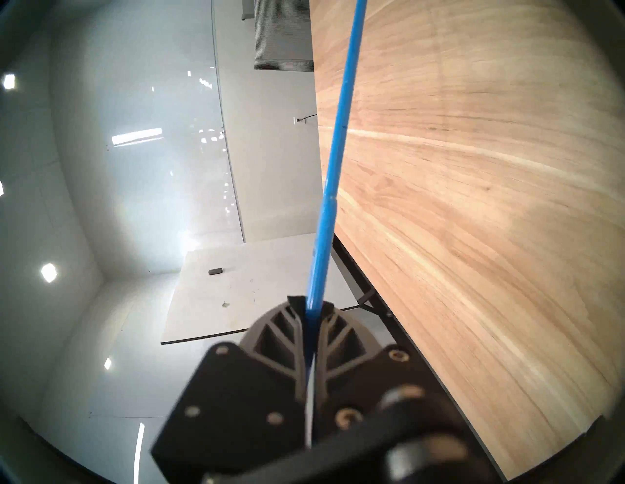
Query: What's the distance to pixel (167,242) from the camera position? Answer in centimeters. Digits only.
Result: 253.5
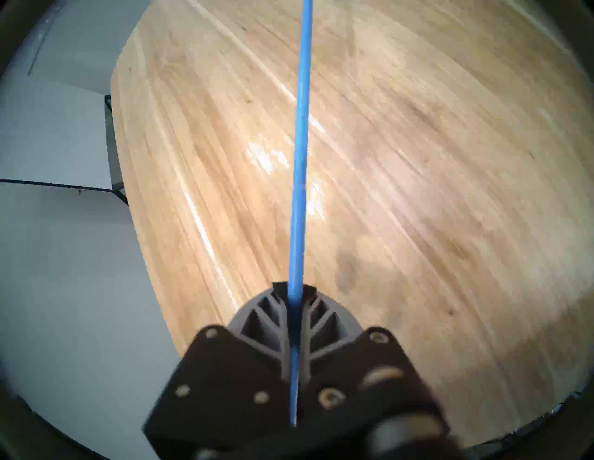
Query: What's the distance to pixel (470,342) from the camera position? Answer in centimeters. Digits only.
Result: 12.2
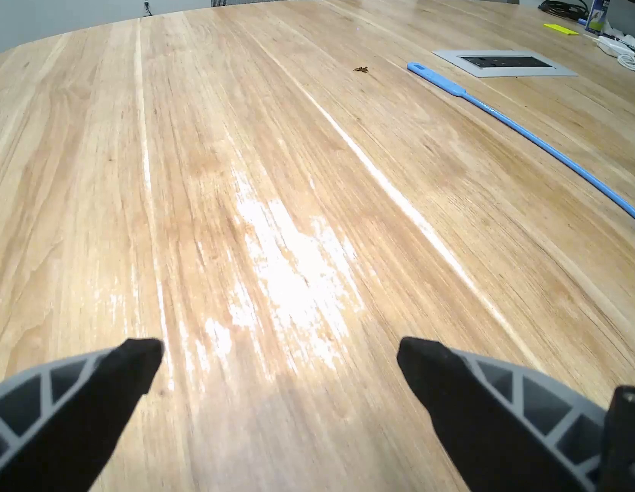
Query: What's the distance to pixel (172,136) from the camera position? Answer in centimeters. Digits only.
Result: 36.5
